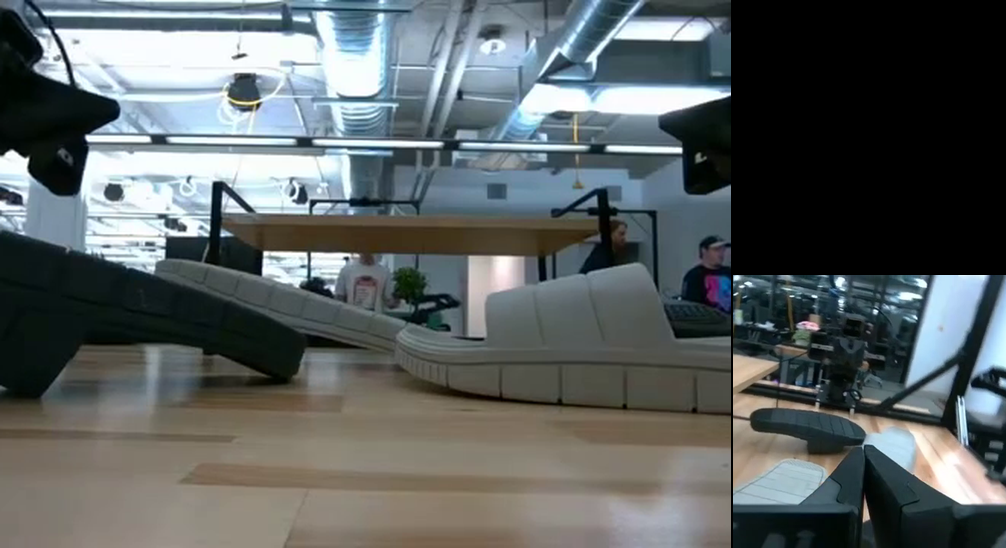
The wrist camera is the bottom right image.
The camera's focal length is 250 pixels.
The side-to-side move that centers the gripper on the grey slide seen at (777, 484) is 8.4 cm left.
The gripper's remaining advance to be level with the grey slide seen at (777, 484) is 14.8 cm.
